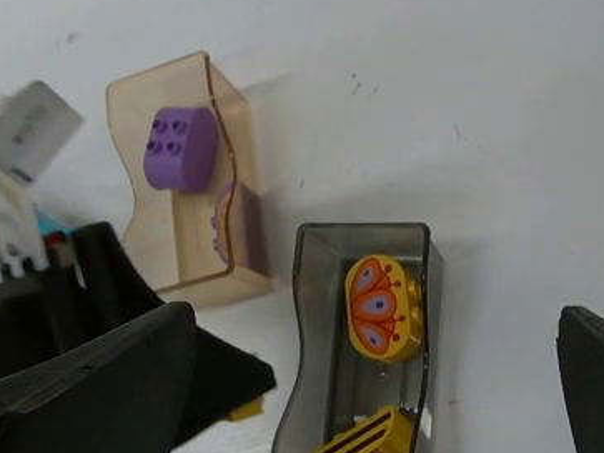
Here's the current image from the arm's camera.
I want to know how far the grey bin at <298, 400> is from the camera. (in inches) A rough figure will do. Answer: 15 inches
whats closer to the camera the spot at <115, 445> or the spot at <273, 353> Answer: the spot at <115, 445>
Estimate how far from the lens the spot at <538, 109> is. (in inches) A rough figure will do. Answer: 17 inches
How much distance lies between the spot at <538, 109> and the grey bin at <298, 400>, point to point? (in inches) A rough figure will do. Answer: 10 inches
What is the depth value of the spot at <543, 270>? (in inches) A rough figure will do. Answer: 15 inches
